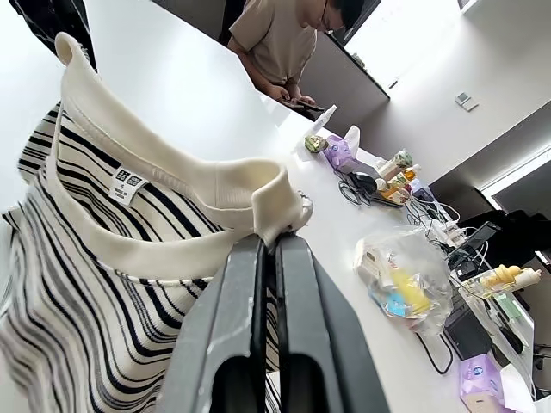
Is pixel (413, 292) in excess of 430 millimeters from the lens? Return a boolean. true
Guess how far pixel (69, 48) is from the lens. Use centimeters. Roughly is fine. 12 centimeters
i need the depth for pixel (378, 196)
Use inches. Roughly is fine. 38 inches
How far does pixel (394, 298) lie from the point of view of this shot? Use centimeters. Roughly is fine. 55 centimeters
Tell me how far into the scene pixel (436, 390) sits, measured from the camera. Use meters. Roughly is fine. 0.50 meters
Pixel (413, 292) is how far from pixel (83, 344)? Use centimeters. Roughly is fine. 59 centimeters
